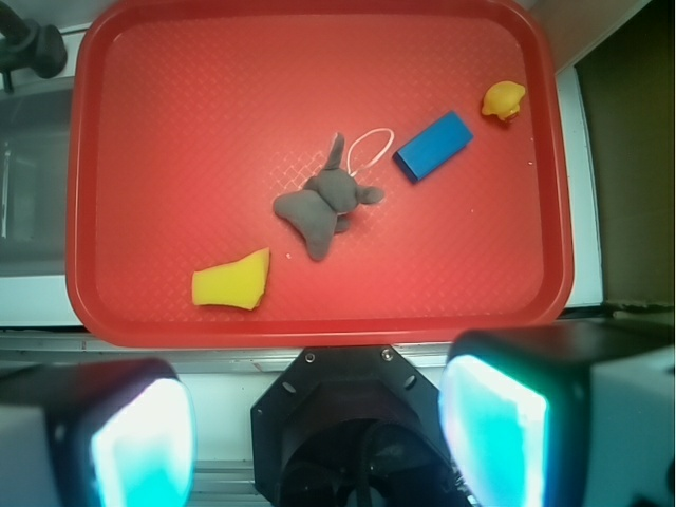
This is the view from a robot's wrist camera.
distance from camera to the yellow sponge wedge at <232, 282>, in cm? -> 25.7 cm
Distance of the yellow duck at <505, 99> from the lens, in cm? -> 26.7 cm
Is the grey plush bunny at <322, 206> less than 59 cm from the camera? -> yes
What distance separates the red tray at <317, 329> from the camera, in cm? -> 27.0 cm
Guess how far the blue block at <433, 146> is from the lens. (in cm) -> 27.4 cm
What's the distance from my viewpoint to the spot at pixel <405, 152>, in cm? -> 27.3 cm
